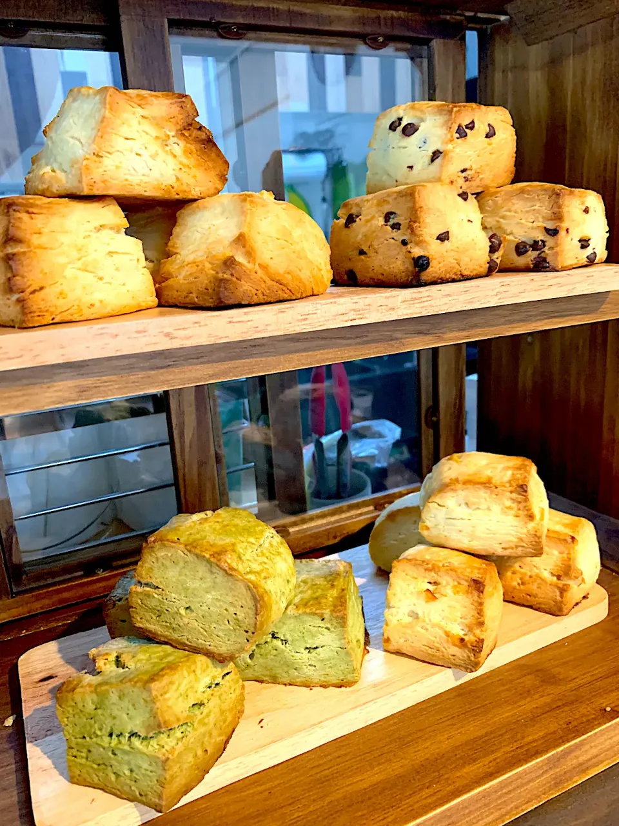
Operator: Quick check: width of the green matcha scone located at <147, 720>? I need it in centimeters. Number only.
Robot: 7.1
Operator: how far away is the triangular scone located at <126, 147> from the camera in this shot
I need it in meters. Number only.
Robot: 0.359
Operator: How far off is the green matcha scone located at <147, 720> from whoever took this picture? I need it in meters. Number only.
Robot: 0.367
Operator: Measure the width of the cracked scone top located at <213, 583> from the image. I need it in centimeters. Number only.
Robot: 6.4
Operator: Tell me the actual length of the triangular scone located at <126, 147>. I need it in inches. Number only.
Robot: 2.8
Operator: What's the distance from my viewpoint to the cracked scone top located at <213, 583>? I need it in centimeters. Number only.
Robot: 39.4
